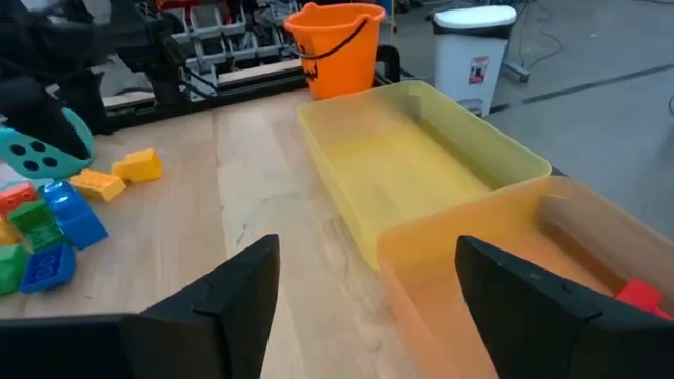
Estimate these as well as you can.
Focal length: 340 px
If the blue brick at column 50, row 268 were shoved to the left across the picture, would it head toward the middle or the edge? Format: JSON
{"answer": "the edge"}
If you faced the camera, which of your ears, right or left, would be nearer to the blue brick at column 50, row 268? Format: JSON
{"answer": "right"}
Would a sideways shift to the camera's right take the gripper away from or toward the yellow brick at column 99, row 185? Format: JSON
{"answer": "away from"}
Does the yellow brick at column 99, row 185 lie within pixel columns width / 2 to width? Format: JSON
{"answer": "no"}
In a selfie-style mirrored version of this photo, is the orange tray at column 546, row 219 on the left side? Format: JSON
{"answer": "yes"}
Turn the image a quarter turn counterclockwise. Which of the yellow brick at column 99, row 185 or the blue brick at column 50, row 268 would then be further left? Format: JSON
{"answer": "the yellow brick"}
